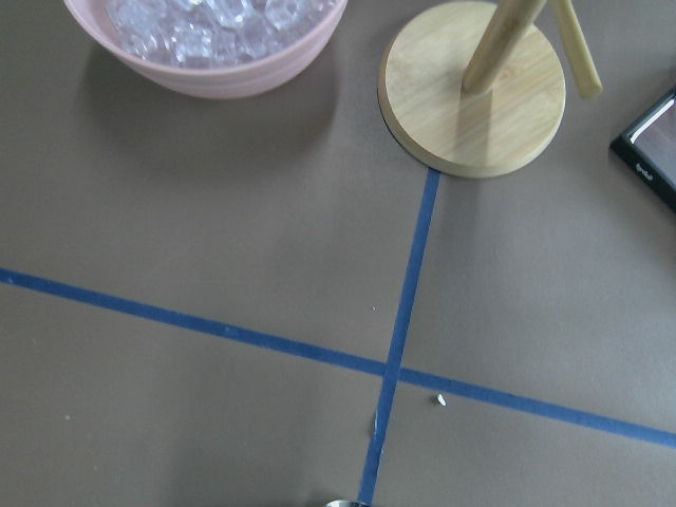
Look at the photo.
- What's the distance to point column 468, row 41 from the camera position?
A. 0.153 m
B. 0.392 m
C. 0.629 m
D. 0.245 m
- B
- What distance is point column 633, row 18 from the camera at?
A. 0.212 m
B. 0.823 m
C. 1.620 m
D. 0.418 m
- D
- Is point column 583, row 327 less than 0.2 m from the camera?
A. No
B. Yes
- A
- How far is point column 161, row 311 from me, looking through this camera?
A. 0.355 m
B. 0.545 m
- A
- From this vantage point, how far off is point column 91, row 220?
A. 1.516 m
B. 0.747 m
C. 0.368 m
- C
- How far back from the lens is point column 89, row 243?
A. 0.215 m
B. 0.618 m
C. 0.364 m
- C
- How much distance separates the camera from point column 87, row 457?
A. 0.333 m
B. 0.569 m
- A
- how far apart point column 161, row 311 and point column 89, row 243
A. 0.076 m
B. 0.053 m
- A
